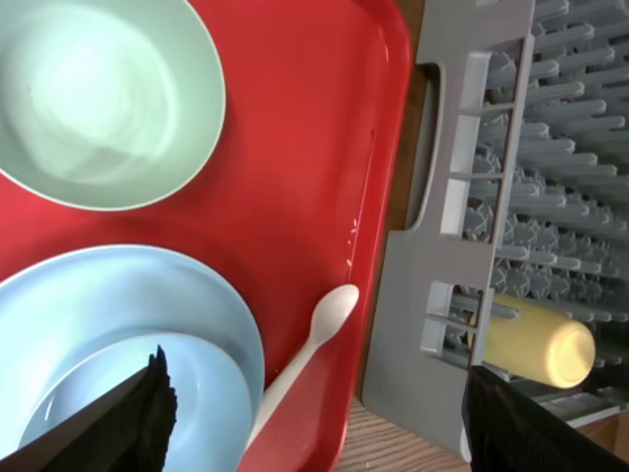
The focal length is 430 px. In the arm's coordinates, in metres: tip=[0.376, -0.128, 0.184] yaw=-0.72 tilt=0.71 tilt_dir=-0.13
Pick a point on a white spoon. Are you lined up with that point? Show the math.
White spoon: pixel (334, 307)
Spot straight below the gripper: (129, 271)
Error right in the picture ~ 0.150 m
Error up in the picture ~ -0.042 m
Picture right, in the arm's axes = (cos(yaw), sin(yaw)) = (cos(-0.72), sin(-0.72)) = (0.752, -0.659)
Picture up, in the arm's axes = (-sin(yaw), cos(yaw)) = (0.659, 0.752)
Move = error right * picture right + error up * picture up = 0.150 * (0.752, -0.659) + (-0.042) * (0.659, 0.752) = (0.085, -0.130) m
New position = tip + move = (0.376, -0.128) + (0.085, -0.130) = (0.461, -0.258) m
Distance to move = sqrt(0.085**2 + (-0.130)**2) = 0.155 m
Lined up (within 0.02 m)? 0.155 >= 0.02, so no
